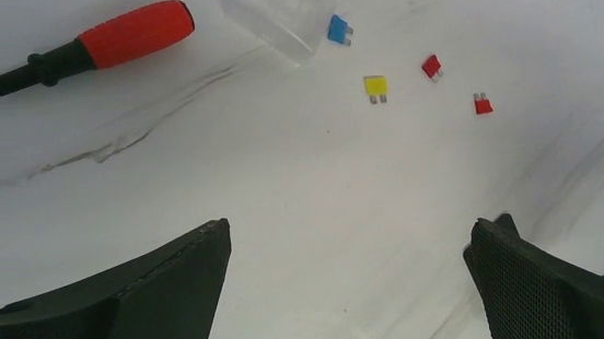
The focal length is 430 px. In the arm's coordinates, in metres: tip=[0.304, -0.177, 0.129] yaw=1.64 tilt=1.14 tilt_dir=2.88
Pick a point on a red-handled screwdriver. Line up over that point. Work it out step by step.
Red-handled screwdriver: pixel (154, 26)
Going straight down, the gripper lands at: (222, 232)
Offset right in the image ≈ -0.047 m
Offset up in the image ≈ 0.105 m
Image right, in the arm's axes = (cos(yaw), sin(yaw)) = (cos(1.64), sin(1.64)) = (-0.069, 0.998)
Image up, in the arm's axes = (-sin(yaw), cos(yaw)) = (-0.998, -0.069)
Move = offset right × image right + offset up × image up = -0.047 × (-0.069, 0.998) + 0.105 × (-0.998, -0.069) = (-0.102, -0.054) m
New position = tip + move = (0.304, -0.177) + (-0.102, -0.054) = (0.202, -0.231) m
Distance to move = √((-0.102)² + (-0.054)²) = 0.115 m
Lined up to begin with (within 0.02 m)? 0.115 ≥ 0.02, so no
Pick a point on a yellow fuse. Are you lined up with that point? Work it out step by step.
Yellow fuse: pixel (375, 84)
Going straight down, the gripper lands at: (222, 232)
Offset right in the image ≈ 0.113 m
Offset up in the image ≈ 0.112 m
Image right, in the arm's axes = (cos(yaw), sin(yaw)) = (cos(1.64), sin(1.64)) = (-0.069, 0.998)
Image up, in the arm's axes = (-sin(yaw), cos(yaw)) = (-0.998, -0.069)
Move = offset right × image right + offset up × image up = 0.113 × (-0.069, 0.998) + 0.112 × (-0.998, -0.069) = (-0.120, 0.105) m
New position = tip + move = (0.304, -0.177) + (-0.120, 0.105) = (0.184, -0.072) m
Distance to move = √((-0.120)² + 0.105²) = 0.159 m
Lined up (within 0.02 m)? 0.159 ≥ 0.02, so no
